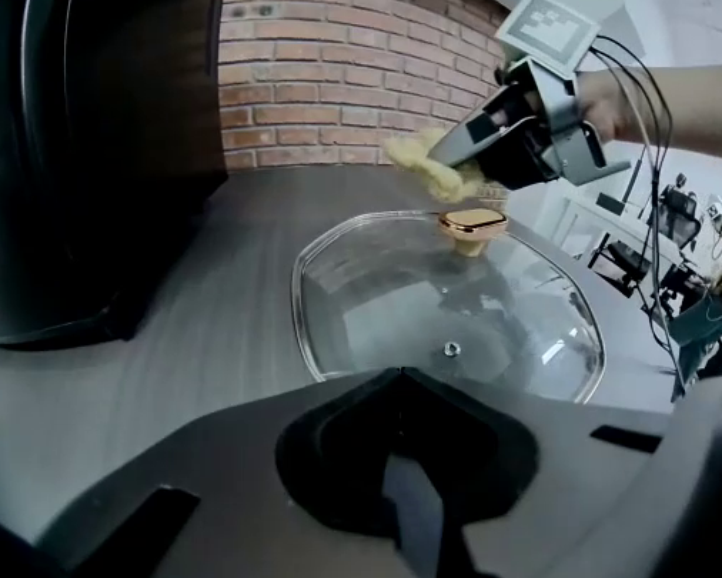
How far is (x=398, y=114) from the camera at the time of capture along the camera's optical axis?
53.7 centimetres

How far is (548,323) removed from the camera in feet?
0.492

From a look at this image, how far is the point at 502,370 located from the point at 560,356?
0.061 metres

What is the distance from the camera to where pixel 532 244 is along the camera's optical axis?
269 mm

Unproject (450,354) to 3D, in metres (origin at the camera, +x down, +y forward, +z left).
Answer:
(0.049, 0.144, -0.062)

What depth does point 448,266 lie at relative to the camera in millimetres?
221

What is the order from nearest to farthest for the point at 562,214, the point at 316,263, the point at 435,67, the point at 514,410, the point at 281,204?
1. the point at 514,410
2. the point at 316,263
3. the point at 281,204
4. the point at 435,67
5. the point at 562,214

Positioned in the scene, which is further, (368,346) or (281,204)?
(281,204)

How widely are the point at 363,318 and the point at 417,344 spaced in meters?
0.046

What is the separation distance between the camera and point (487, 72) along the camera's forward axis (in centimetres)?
45.3

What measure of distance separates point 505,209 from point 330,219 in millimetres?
1035

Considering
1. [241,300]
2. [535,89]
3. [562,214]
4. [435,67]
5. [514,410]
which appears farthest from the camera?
[562,214]

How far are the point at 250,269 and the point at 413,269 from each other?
167 mm

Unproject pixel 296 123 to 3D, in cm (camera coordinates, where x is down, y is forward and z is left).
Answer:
(-45.3, 49.8, 20.0)

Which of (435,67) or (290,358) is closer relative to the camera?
(290,358)

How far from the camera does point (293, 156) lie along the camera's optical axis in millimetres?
558

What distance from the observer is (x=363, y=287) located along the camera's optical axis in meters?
0.195

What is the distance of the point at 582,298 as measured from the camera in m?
0.173

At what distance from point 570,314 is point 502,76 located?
0.244 meters

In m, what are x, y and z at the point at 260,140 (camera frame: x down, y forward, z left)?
(-0.402, 0.505, 0.298)

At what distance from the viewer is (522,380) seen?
0.128 m

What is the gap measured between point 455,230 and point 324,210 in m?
0.238

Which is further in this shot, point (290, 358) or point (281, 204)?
point (281, 204)
